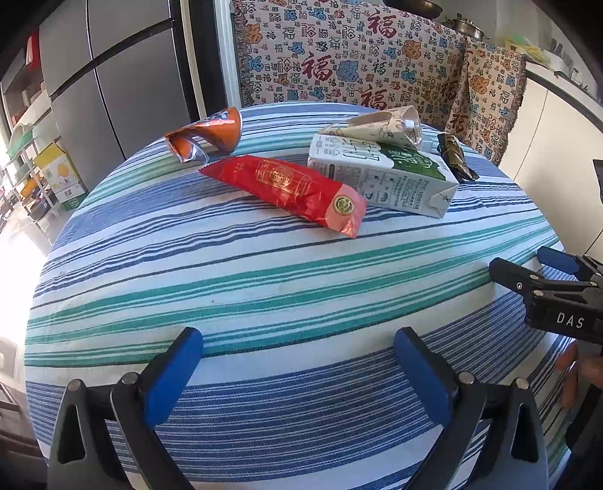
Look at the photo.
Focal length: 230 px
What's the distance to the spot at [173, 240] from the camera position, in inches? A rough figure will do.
around 6 in

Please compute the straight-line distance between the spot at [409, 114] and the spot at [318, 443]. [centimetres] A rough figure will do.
around 24 cm

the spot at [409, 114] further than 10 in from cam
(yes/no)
no

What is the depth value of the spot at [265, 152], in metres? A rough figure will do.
around 0.23 m

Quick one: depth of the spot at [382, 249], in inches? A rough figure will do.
around 6 in

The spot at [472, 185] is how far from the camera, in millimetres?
around 211 mm

